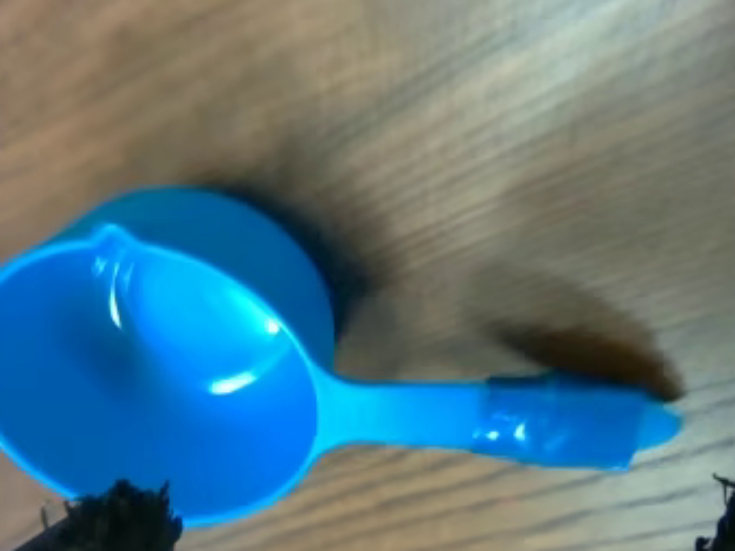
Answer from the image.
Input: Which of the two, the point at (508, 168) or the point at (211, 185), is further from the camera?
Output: the point at (211, 185)
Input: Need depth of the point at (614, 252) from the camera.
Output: approx. 167 mm
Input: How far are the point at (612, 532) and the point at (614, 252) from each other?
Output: approx. 88 mm
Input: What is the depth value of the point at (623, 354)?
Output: approx. 176 mm
